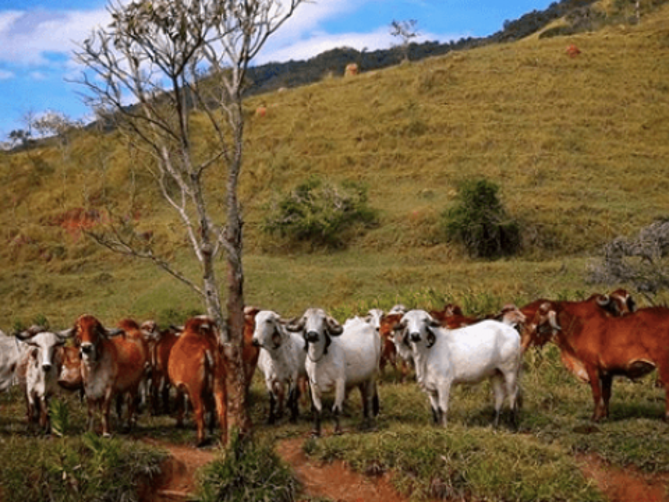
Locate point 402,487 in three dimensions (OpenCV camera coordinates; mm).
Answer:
(791, 2763, 9532)

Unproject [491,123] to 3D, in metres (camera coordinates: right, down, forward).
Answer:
(9.06, -7.37, 47.00)

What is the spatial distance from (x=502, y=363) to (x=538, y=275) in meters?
17.3

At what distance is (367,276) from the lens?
30.4 meters

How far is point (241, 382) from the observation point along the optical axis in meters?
9.45

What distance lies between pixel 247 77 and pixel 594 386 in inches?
260

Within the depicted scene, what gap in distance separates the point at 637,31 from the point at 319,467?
58.1 m

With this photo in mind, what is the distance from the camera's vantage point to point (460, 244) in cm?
3374

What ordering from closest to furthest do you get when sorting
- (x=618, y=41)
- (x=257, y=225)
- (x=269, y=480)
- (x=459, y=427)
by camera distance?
(x=269, y=480)
(x=459, y=427)
(x=257, y=225)
(x=618, y=41)

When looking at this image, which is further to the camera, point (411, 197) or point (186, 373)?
point (411, 197)

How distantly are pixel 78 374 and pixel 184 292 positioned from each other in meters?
18.7

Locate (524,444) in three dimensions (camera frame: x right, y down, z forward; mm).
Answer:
(2332, 2366, 9958)

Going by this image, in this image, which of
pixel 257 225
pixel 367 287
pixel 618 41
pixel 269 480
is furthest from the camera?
pixel 618 41

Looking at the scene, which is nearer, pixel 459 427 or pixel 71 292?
pixel 459 427

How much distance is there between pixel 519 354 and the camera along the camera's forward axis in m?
11.8

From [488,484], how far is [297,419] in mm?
4337

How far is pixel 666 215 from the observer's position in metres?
34.5

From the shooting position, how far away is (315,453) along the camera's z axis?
1035 centimetres

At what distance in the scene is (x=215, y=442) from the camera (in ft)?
37.4

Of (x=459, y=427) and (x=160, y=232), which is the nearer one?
(x=459, y=427)

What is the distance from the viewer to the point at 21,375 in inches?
553

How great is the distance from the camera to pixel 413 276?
29.8 m

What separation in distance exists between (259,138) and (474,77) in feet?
50.2
